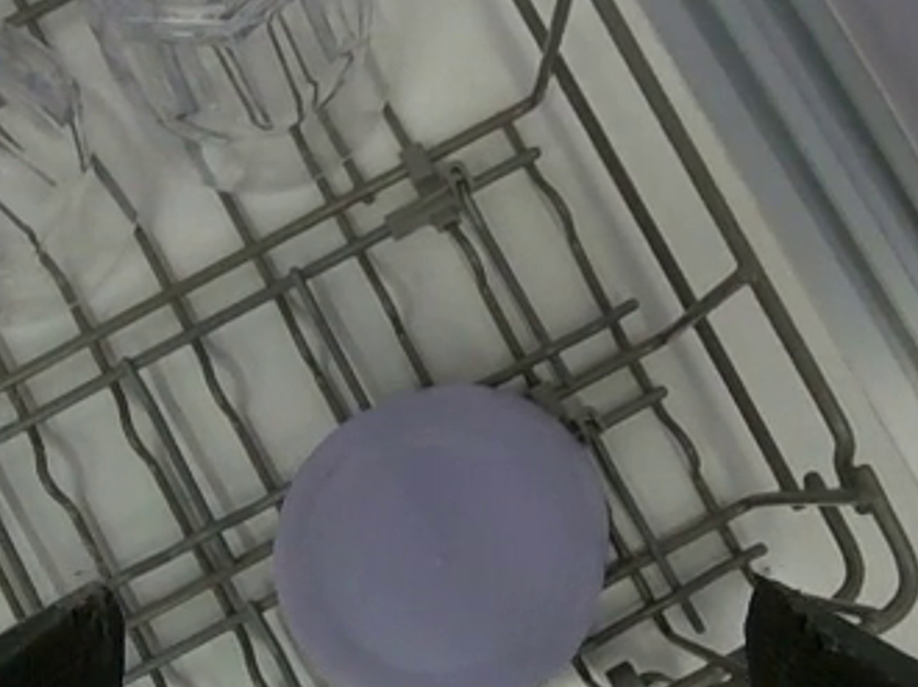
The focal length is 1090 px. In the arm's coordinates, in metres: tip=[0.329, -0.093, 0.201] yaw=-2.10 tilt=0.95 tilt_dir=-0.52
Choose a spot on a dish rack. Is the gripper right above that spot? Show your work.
Dish rack: pixel (543, 235)
Spot straight below the gripper: (434, 595)
Error right in the picture ≈ 0.032 m
Error up in the picture ≈ 0.106 m
Picture right, in the arm's axes = (cos(yaw), sin(yaw)) = (cos(-2.10), sin(-2.10)) = (-0.505, -0.863)
Picture up, in the arm's axes = (-sin(yaw), cos(yaw)) = (0.863, -0.505)
Move = error right · picture right + error up · picture up = 0.032 · (-0.505, -0.863) + 0.106 · (0.863, -0.505) = (0.075, -0.081) m
Target = tip + move = (0.329, -0.093) + (0.075, -0.081) = (0.404, -0.174) m
Distance to move = √(0.075² + (-0.081)²) = 0.110 m
Lined up (within 0.02 m)? 0.110 ≥ 0.02, so no
